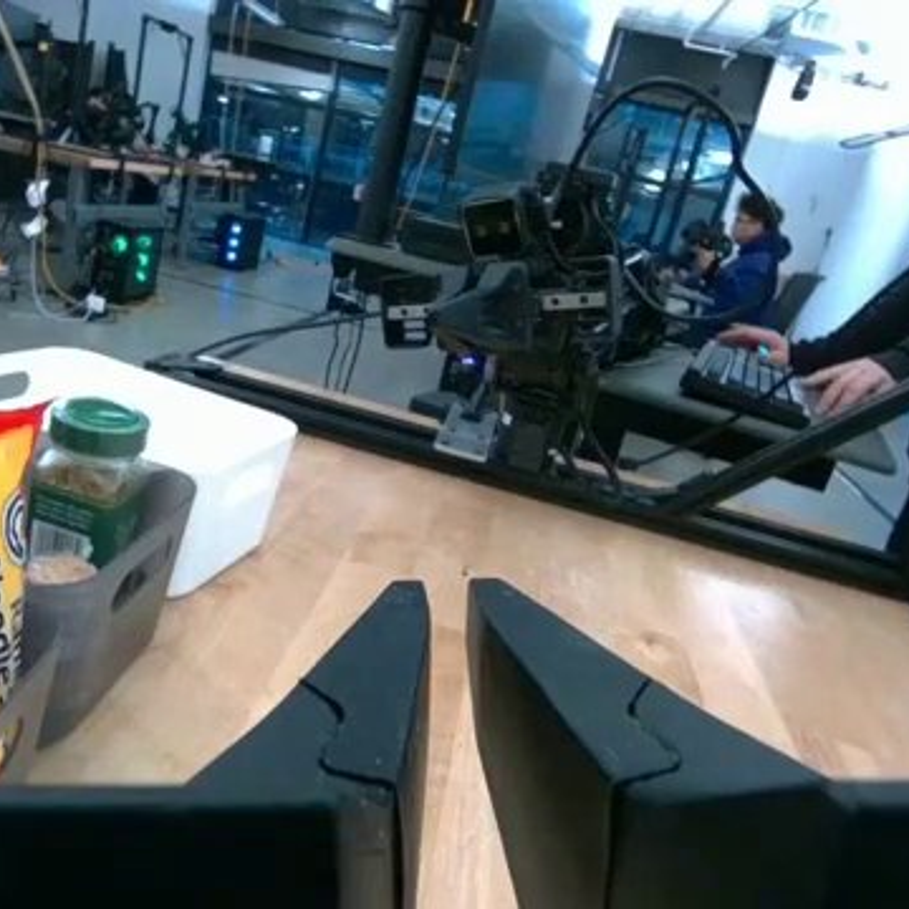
the green lid distance from viewpoint (mm): 362
lateral move to align with the green-lidded jar (mm; positive means right): -134
camera-to-green-lidded jar distance (mm): 368
required lateral move for the green lid: left
